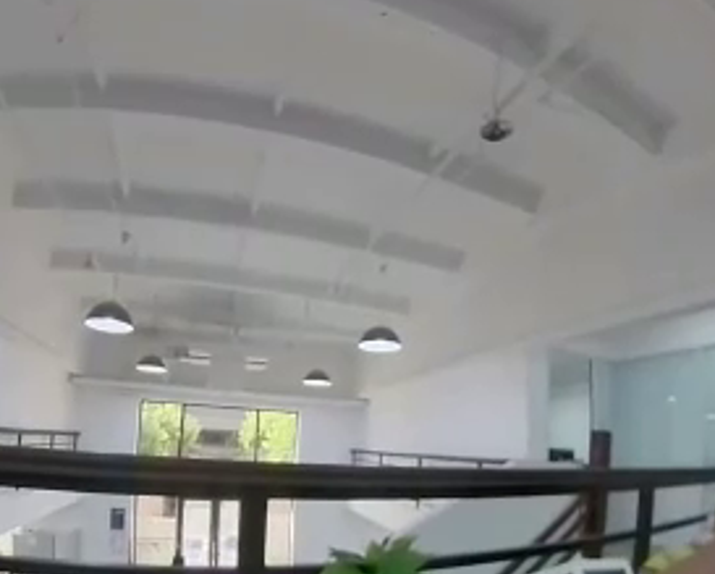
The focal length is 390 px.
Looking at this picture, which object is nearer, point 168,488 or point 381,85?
point 168,488

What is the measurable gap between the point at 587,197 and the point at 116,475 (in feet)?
14.73

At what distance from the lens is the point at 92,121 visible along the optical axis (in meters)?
3.11

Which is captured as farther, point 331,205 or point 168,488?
point 331,205

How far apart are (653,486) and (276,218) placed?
4275 mm

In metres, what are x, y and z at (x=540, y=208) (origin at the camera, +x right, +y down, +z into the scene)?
(1.947, -0.911, 4.246)

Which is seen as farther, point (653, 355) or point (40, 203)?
point (653, 355)

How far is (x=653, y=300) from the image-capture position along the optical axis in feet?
9.66

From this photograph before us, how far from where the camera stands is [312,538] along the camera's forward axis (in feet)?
18.24

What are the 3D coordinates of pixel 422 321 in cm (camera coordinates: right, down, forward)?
(100.6, 49.9, 610.5)

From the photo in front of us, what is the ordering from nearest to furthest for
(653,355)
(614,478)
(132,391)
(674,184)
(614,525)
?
(614,478) → (674,184) → (614,525) → (653,355) → (132,391)

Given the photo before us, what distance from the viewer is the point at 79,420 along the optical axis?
535.3 cm

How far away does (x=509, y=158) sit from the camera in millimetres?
3737

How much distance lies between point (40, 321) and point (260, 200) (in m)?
3.60

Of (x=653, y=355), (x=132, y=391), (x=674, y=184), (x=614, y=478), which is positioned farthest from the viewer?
(x=132, y=391)

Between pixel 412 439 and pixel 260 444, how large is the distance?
246.3 cm

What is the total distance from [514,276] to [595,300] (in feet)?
3.91

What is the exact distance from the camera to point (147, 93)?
3.00m

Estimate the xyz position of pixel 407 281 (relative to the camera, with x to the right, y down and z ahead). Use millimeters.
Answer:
(719, -87, 5865)

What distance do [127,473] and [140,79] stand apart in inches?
129.45

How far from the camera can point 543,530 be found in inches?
101.79

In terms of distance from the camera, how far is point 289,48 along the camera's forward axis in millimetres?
2796

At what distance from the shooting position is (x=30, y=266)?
4538 millimetres
